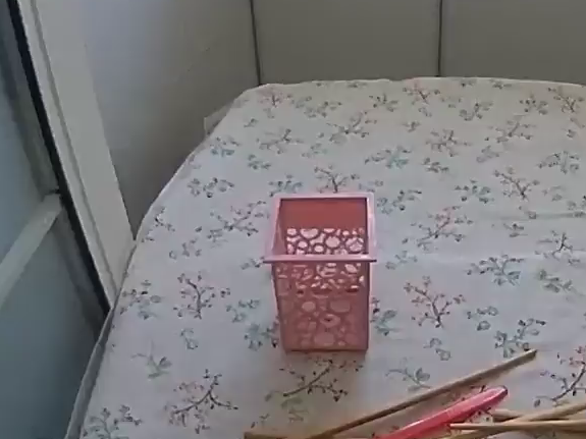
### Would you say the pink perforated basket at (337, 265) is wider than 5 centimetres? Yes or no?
Yes.

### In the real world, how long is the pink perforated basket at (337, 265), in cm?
12.2 centimetres.

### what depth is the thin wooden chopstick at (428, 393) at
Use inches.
17.9 inches.

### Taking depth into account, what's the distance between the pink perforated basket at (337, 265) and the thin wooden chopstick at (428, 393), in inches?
4.6 inches.

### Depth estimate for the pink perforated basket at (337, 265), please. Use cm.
43.8 centimetres.

